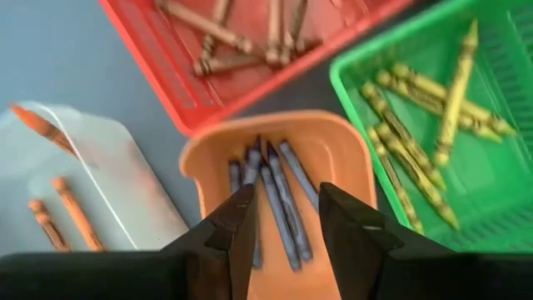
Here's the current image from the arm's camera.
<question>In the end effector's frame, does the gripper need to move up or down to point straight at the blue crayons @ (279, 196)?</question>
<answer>down</answer>
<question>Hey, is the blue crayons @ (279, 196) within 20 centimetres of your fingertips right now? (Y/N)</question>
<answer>Y</answer>
